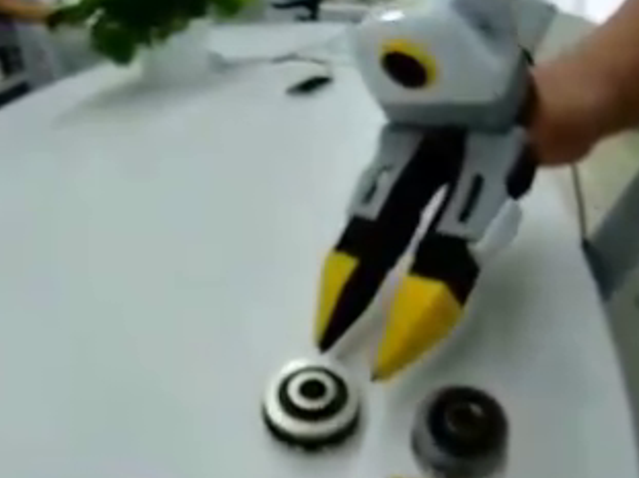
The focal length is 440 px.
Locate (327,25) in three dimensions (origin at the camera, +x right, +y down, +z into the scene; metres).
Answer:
(0.050, -0.812, 1.524)

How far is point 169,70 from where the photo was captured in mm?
735

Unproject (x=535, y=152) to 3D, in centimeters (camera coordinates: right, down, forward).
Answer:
(11.9, -4.9, 21.8)

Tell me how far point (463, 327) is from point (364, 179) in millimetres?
98

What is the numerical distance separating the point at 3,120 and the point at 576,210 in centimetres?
104.8

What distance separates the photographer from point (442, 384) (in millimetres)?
200

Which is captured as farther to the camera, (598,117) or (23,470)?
(598,117)

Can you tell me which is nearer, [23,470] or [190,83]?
[23,470]

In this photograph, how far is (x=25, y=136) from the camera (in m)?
0.608

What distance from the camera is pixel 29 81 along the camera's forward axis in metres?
1.911

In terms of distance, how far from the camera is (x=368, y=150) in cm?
44.3

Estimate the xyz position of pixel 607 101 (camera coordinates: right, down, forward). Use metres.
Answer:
(0.174, -0.086, 0.213)

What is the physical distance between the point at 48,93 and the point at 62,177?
70.0 cm

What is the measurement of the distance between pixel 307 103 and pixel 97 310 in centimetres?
44.3

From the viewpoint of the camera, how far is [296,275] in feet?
0.889

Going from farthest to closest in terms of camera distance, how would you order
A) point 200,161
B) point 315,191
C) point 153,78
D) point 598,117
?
point 153,78 > point 200,161 > point 315,191 > point 598,117

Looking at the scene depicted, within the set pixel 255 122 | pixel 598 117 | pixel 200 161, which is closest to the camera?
pixel 598 117

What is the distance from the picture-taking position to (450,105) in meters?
0.190

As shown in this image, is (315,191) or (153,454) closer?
(153,454)

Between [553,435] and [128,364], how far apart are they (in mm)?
220

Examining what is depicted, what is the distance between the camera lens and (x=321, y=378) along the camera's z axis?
0.589 feet

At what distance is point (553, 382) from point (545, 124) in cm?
13.5

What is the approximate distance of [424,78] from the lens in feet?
0.603
